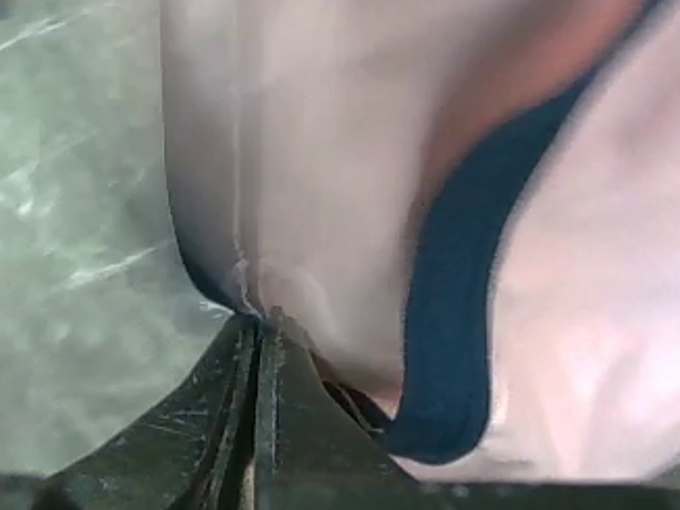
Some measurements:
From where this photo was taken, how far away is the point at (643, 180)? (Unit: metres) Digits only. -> 0.240
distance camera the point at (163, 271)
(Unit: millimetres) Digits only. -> 345
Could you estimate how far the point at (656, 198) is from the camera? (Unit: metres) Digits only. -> 0.240
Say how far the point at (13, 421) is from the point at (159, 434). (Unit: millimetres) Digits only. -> 297
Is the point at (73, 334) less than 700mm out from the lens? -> yes
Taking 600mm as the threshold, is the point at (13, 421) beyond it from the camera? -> no
